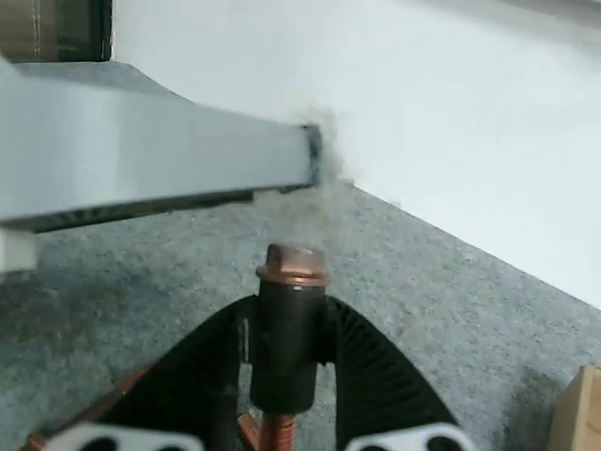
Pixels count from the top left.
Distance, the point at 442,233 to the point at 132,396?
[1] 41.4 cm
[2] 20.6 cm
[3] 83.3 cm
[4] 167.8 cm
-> [1]
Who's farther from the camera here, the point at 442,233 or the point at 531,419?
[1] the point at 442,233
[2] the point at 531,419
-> [1]
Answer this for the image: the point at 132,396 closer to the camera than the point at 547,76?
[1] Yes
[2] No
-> [1]
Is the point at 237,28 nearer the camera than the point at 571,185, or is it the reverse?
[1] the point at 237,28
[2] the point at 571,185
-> [2]
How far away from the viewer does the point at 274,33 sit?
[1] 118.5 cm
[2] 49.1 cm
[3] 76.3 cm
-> [2]
